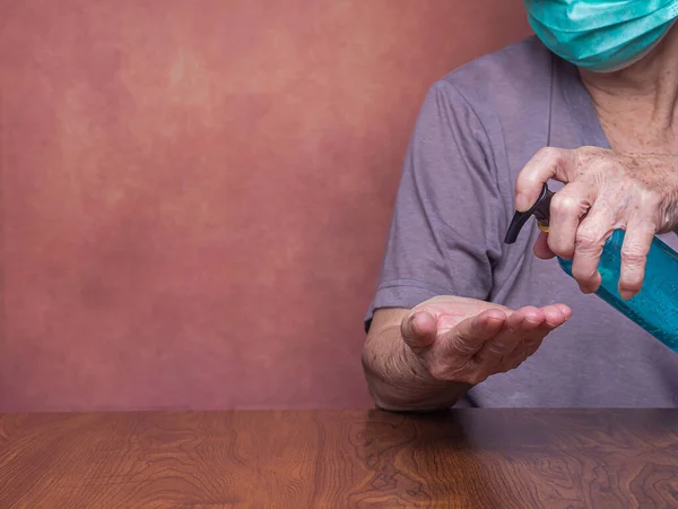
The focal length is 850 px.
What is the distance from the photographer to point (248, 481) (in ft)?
2.44

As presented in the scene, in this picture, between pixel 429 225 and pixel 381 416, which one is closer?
pixel 381 416

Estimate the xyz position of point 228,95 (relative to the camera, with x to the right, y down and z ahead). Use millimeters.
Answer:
(-209, -301, 1607)

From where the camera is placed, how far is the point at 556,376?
47.0 inches

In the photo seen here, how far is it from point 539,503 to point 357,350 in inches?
39.6

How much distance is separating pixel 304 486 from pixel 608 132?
765mm

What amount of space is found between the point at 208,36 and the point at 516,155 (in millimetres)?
679

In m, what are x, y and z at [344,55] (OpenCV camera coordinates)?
(0.01, -0.38, 1.63)

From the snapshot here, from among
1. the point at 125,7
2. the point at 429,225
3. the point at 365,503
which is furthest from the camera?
the point at 125,7

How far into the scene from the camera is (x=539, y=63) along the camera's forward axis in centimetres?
129

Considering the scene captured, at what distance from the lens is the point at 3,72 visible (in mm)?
1572

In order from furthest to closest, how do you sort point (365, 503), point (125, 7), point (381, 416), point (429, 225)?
point (125, 7), point (429, 225), point (381, 416), point (365, 503)

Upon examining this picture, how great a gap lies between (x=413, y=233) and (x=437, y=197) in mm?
66

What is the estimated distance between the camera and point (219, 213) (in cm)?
163

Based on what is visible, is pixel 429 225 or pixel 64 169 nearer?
pixel 429 225

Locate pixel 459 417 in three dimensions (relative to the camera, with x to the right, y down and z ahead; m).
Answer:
(0.14, 0.19, 0.96)

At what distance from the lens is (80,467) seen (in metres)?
0.78

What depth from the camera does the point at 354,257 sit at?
1.67 meters

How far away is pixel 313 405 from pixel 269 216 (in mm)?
388

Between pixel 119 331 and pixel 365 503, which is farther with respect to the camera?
pixel 119 331

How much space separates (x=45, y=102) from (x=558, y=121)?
94 centimetres

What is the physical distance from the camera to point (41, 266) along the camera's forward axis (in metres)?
1.62

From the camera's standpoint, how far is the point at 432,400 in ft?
3.29
